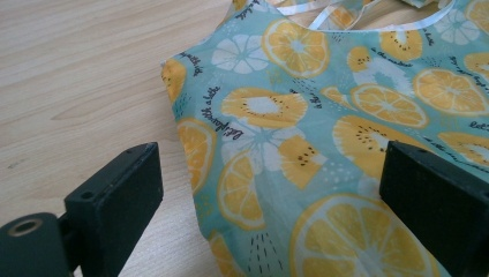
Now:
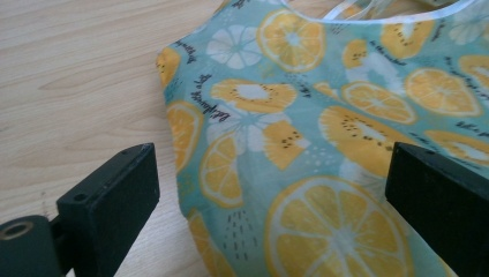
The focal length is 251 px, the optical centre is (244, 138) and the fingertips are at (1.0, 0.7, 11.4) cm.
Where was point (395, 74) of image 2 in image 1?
[402, 75]
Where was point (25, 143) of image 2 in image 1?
[42, 174]
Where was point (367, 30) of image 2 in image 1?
[366, 38]
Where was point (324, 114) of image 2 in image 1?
[338, 126]
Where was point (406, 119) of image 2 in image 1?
[418, 122]
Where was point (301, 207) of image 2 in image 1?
[324, 228]
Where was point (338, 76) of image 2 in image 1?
[346, 79]
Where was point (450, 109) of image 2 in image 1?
[461, 108]
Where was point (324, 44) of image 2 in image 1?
[328, 50]
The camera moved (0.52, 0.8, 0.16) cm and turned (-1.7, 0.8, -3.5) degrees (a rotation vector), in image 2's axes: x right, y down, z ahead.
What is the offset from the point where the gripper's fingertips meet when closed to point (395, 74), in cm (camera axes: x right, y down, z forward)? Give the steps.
Match in image 1: (402, 75)
Lens distortion: small
Corrected for the turn = (402, 75) rotated by (1.7, -0.8, 3.5) degrees = (402, 77)
Disparity in x = 402 − 395 = 7 px, too small to triangulate
Depth ≈ 18.7 cm
Right of the camera = (x − centre x) × depth ÷ focal length = (395 − 244) × 18.7 ÷ 251 = 11.2 cm
Down from the camera = (y − centre y) × depth ÷ focal length = (74 − 138) × 18.7 ÷ 251 = -4.8 cm
Offset = (right, down, depth) − fingertips = (11.2, -4.8, 18.7) − (1.0, 0.7, 11.4) = (10.2, -5.5, 7.3) cm
Between the fingers? no
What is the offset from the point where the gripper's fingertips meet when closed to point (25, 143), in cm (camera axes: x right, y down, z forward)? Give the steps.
Match in image 1: (42, 174)
Lens distortion: small
Corrected for the turn = (42, 174) rotated by (1.7, -0.8, 3.5) degrees = (35, 154)
Disparity in y = 154 − 143 = 11 px
Pixels from centre = 154 − 138 = 16 px
Depth = (focal length × move down − pixels from centre × move ahead) ÷ disparity = (251 × 0.8 − 16 × 0.16) ÷ 11 = (200.8 − 2.56) ÷ 11 = 198.24 ÷ 11 = 18.0 cm
Right of the camera ≈ -15.9 cm
Down from the camera ≈ 0.4 cm
Offset = (right, down, depth) − fingertips = (-15.9, 0.4, 18.0) − (1.0, 0.7, 11.4) = (-16.9, -0.3, 6.6) cm
Between the fingers? no
